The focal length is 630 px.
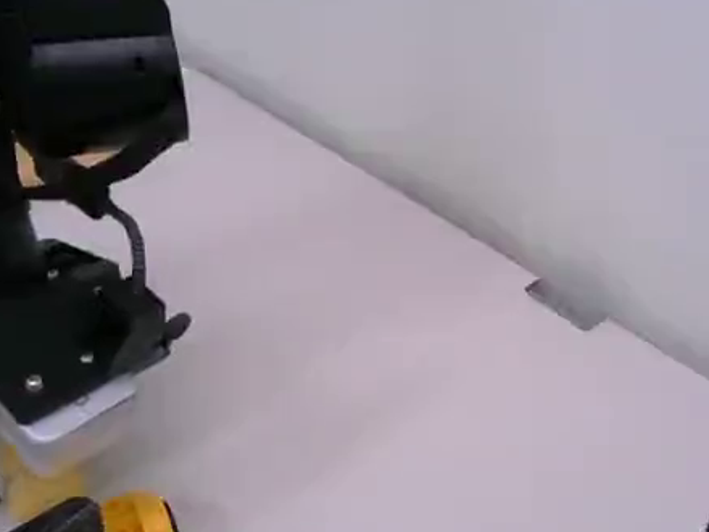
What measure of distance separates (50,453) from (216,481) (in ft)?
0.416

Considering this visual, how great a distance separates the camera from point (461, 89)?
1.845 ft

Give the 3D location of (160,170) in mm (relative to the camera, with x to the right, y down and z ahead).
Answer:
(-178, -88, 602)

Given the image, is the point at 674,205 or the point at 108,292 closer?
the point at 108,292

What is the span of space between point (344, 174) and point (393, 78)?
0.105 meters

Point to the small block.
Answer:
(36, 486)

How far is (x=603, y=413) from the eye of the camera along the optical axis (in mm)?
410

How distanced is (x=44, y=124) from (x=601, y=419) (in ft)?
1.173

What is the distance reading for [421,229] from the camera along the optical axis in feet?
1.886

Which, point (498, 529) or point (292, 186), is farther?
point (292, 186)

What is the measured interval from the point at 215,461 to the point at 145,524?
68mm

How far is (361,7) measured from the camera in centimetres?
61.7

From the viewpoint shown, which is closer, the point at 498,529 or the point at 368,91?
the point at 498,529

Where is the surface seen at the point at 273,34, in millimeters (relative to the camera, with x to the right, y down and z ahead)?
(-89, -257, 723)

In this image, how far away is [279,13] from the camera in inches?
27.79

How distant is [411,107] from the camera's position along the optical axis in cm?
61.2

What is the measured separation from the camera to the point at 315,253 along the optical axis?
523mm

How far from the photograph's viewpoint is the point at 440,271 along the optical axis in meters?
0.523
